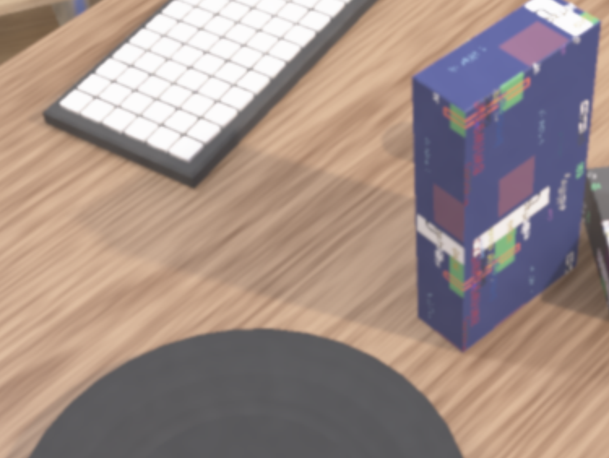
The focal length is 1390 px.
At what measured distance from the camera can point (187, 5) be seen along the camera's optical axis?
40.19 inches

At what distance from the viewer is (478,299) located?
779mm

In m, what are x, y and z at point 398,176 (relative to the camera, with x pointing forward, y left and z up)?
(0.907, -0.062, 0.034)

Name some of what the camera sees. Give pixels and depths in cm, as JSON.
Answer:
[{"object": "box", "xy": [502, 166], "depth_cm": 71.8}, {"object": "keyboard", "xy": [276, 0], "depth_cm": 101.7}]

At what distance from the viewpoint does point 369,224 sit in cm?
87.9

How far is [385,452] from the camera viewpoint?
0.749 m

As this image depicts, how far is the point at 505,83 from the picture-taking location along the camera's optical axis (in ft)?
2.225

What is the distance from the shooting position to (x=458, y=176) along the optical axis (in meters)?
0.702

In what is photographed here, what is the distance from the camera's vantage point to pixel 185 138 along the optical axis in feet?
3.026

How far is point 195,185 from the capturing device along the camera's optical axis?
91.0cm
